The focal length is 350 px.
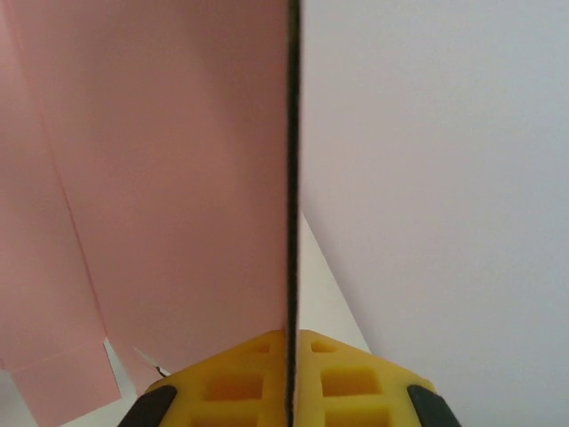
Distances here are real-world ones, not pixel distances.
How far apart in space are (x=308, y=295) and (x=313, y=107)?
26.3cm

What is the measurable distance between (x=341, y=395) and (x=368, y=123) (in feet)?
1.444

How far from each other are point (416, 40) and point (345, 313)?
390 millimetres

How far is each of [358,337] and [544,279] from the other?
272 millimetres

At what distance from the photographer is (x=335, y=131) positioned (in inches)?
19.41

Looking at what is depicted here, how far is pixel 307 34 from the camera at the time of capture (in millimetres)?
456

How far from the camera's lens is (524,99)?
38.5 cm

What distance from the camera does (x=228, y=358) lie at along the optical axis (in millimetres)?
74

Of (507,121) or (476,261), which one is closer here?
(507,121)

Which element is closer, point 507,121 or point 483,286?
point 507,121

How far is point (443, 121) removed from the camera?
1.409 ft

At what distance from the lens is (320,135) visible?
0.505 metres

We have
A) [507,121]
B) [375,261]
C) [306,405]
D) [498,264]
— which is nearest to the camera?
[306,405]

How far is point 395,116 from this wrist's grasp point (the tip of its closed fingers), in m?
0.417

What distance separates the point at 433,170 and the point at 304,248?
0.666ft

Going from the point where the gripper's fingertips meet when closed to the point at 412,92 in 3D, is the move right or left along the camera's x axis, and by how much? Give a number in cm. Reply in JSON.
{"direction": "right", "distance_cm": 15.6}

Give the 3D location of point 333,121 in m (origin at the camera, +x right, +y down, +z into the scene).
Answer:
(0.067, -0.129, 0.488)

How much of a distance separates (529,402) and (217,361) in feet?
2.165

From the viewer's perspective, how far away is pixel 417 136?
1.476 feet

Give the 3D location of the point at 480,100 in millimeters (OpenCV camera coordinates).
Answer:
(228, -133, 403)

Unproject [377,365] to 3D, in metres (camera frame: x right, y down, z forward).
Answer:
(0.019, 0.031, 0.071)

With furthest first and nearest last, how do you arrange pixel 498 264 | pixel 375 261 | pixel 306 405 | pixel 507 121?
pixel 375 261 → pixel 498 264 → pixel 507 121 → pixel 306 405

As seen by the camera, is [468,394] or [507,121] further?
[468,394]

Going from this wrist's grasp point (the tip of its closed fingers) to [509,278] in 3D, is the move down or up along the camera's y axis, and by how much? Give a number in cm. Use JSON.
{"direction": "down", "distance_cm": 5.4}

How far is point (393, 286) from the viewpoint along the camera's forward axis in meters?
0.555

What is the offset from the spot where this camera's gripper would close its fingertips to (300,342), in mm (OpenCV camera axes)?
(2, -6, -14)

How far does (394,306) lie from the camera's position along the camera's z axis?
0.570 meters
